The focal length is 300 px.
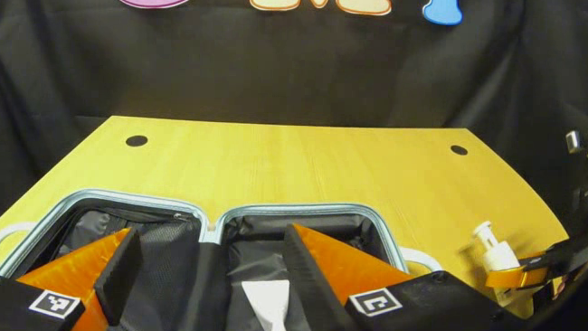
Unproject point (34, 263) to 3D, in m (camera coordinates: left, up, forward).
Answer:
(0.288, -0.161, 0.228)

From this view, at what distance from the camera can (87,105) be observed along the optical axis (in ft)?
2.174

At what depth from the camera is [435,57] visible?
0.689m

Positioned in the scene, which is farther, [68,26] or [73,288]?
[68,26]

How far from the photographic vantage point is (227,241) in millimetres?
346

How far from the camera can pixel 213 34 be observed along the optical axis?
571 millimetres

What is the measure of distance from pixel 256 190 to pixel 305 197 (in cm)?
8.7

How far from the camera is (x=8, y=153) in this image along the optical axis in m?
0.555

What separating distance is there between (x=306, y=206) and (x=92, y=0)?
2.290 ft

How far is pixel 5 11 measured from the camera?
366 millimetres

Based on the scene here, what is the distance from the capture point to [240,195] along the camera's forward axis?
49.3 centimetres

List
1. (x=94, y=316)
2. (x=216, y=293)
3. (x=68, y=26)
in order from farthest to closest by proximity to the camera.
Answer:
(x=68, y=26), (x=216, y=293), (x=94, y=316)

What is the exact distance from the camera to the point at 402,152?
670 mm

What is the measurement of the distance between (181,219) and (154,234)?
0.043 metres

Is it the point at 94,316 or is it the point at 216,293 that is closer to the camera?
the point at 94,316

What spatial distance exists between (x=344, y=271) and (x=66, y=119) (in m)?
0.901

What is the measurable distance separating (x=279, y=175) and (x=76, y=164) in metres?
0.421

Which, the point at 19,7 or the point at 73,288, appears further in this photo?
the point at 19,7

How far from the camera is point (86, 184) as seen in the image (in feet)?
1.428

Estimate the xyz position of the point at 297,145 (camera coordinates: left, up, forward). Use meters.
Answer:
(-0.008, 0.052, 0.663)

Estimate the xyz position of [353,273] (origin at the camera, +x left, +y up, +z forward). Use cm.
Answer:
(-2.7, -5.1, 11.2)

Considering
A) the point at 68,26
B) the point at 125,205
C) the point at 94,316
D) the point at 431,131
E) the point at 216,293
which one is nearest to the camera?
the point at 94,316

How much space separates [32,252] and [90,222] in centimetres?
10.7
